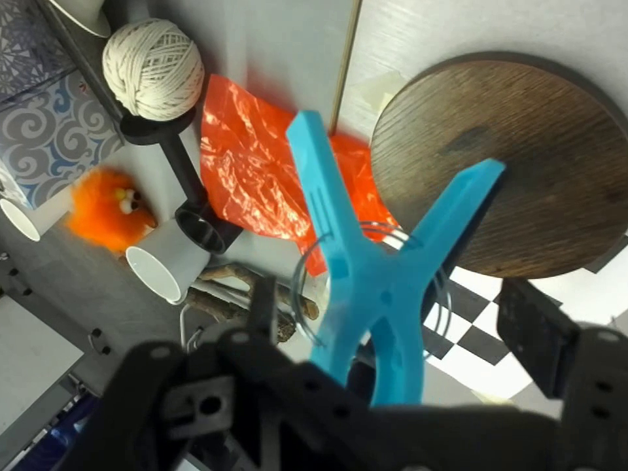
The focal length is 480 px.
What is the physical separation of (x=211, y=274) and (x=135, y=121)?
26.4cm

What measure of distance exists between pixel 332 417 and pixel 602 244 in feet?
0.913

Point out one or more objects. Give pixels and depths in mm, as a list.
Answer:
- red plastic bag (259, 164): 420 mm

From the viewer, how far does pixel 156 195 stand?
600 mm

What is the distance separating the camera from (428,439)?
88mm

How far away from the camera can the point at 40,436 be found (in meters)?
4.649

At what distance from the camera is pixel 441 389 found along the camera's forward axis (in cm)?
53.9

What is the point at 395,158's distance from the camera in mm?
338

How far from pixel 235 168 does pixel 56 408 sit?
526.2 cm

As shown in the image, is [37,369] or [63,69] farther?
[37,369]

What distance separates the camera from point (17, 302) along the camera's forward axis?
501.8 cm

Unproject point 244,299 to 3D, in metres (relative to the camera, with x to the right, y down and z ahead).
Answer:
(-0.096, 0.089, 0.659)

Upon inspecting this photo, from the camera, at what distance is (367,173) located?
375mm

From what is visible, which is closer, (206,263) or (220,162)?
(220,162)

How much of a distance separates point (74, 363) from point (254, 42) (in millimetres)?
5261

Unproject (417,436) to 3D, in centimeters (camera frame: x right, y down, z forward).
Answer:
(1.9, 3.6, 8.8)

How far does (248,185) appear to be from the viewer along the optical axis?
17.47 inches

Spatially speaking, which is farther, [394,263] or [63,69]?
[63,69]
